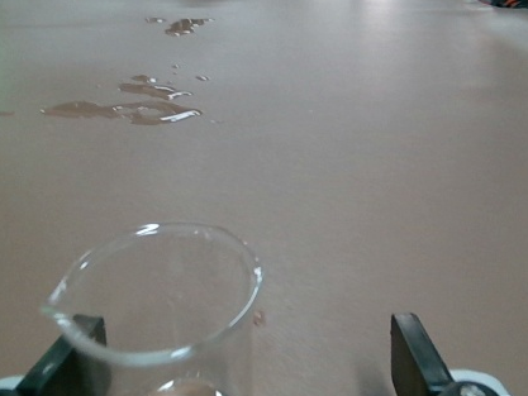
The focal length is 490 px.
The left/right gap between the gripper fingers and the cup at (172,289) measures 1.1 in left.
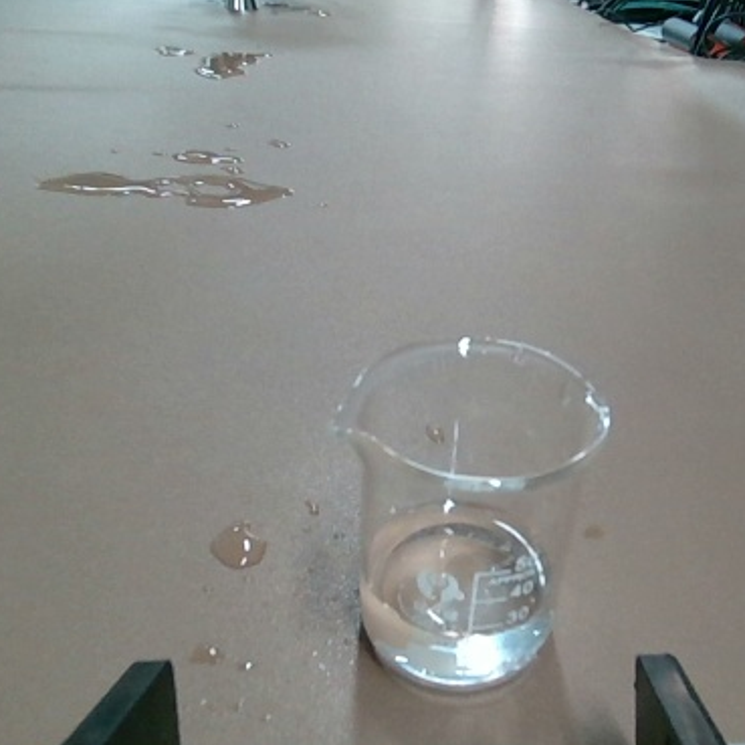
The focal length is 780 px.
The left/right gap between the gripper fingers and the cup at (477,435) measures 0.6 in right.
